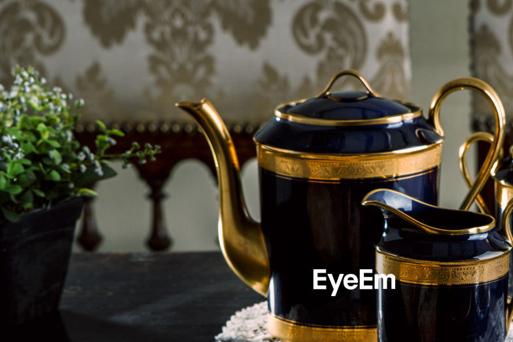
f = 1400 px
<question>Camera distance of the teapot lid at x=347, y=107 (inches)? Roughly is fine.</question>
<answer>Roughly 36 inches</answer>
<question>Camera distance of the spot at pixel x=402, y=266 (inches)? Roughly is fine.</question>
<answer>Roughly 33 inches</answer>
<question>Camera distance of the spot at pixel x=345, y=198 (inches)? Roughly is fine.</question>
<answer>Roughly 35 inches</answer>
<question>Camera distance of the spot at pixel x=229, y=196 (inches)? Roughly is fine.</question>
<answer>Roughly 37 inches</answer>
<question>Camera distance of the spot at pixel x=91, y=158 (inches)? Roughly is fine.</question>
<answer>Roughly 39 inches</answer>
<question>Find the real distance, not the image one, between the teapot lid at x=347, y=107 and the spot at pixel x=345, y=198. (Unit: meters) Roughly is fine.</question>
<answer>Roughly 0.06 meters</answer>
